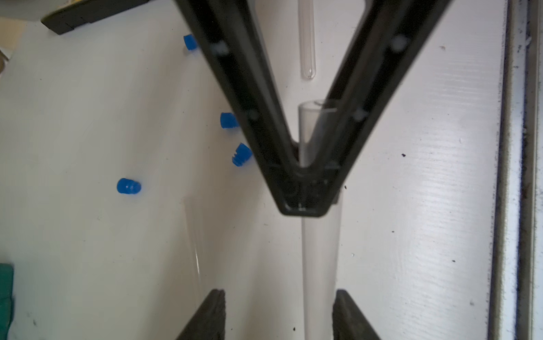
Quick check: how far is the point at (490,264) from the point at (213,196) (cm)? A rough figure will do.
24
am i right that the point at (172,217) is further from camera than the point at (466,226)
yes
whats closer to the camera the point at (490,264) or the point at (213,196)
point at (490,264)
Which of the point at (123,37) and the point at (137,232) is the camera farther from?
point at (123,37)
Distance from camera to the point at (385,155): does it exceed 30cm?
no
